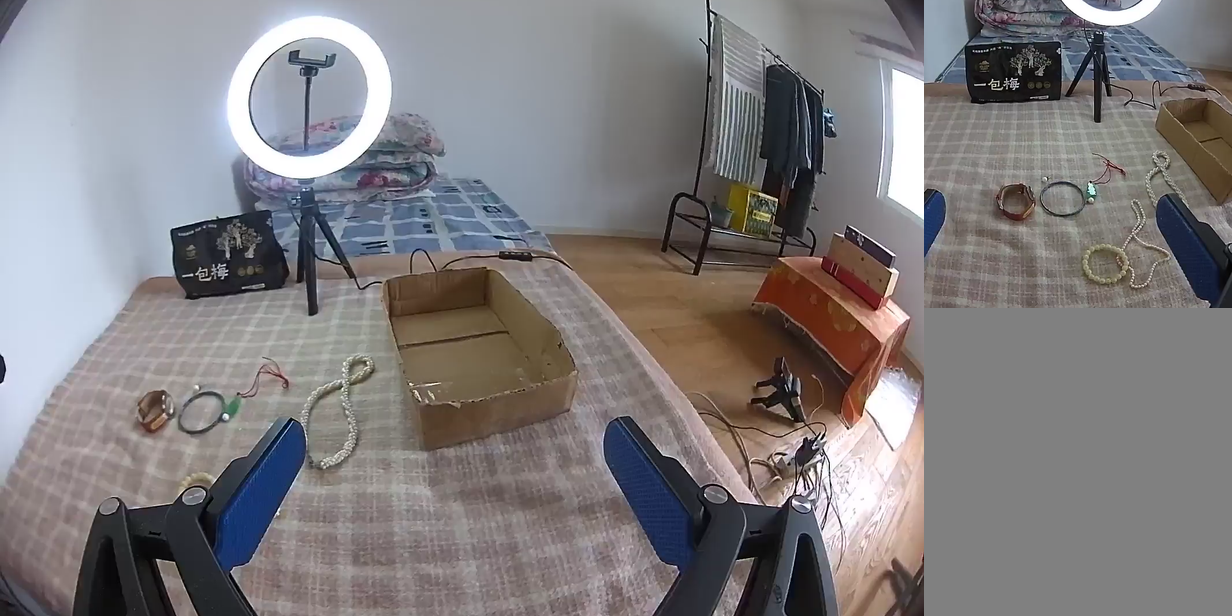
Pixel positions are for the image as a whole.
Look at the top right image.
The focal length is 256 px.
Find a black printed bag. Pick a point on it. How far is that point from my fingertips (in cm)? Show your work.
Where the fingertips would meet: at (1047, 187), depth ≈ 13.1 cm
Black printed bag: at (1014, 72), depth ≈ 61.3 cm
Forward = object depth − fingertip depth = 61.3 − 13.1 = 48.2 cm
Right of the fingertips ≈ -8.1 cm
Down from the fingertips ≈ -15.2 cm
Total distance = √(forward² + right² + down²) = √(48.2² + (-8.1)² + (-15.2)²) = 51.2 cm
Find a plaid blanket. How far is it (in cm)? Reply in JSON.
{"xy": [980, 149], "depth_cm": 47.9}
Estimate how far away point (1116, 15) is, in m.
0.51
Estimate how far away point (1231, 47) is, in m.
1.79
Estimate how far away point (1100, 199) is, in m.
0.39
